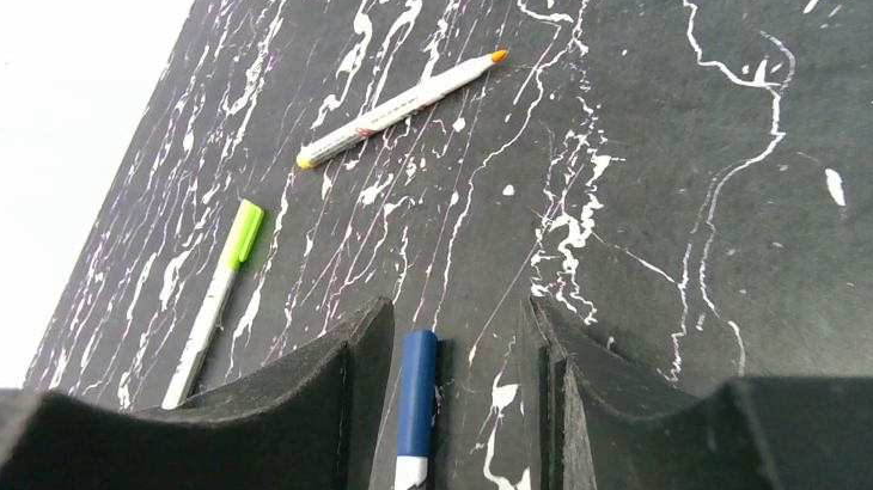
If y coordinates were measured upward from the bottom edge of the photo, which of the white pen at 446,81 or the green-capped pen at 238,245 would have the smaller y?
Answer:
the green-capped pen
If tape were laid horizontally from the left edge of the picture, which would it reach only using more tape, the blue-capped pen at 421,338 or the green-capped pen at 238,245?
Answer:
the blue-capped pen
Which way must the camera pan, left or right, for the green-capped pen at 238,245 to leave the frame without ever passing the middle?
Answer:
right
